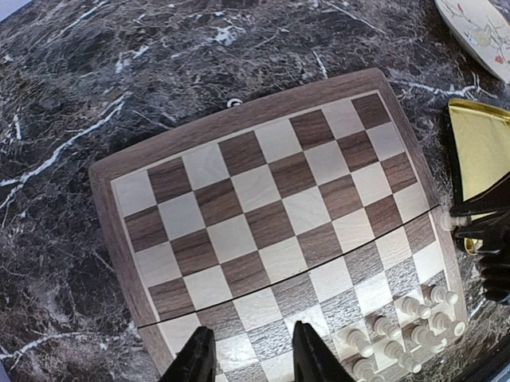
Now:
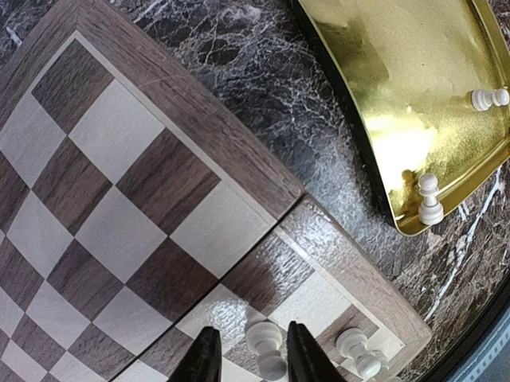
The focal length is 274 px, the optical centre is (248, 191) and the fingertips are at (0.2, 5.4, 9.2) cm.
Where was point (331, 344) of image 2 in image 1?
[428, 292]
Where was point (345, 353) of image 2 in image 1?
[438, 300]
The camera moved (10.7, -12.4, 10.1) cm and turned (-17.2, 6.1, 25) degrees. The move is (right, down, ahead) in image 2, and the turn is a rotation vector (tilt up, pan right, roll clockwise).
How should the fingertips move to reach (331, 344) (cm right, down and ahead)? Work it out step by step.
Same point in image 1: (428, 292)
Lens distortion: too large to triangulate
Estimated depth ≈ 12.2 cm
Right of the camera ≈ 4.3 cm
Down from the camera ≈ 7.9 cm
From the fingertips = (right, down, depth) − fingertips = (4.3, 7.9, 12.2) − (0.2, 5.4, 9.2) = (4.1, 2.5, 3.0) cm
Between the fingers? no
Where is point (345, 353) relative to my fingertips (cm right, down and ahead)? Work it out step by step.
Same point in image 1: (438, 300)
Lens distortion: too large to triangulate
Estimated depth ≈ 11.4 cm
Right of the camera ≈ 4.8 cm
Down from the camera ≈ 8.1 cm
From the fingertips = (right, down, depth) − fingertips = (4.8, 8.1, 11.4) − (0.2, 5.4, 9.2) = (4.6, 2.7, 2.2) cm
Between the fingers? no
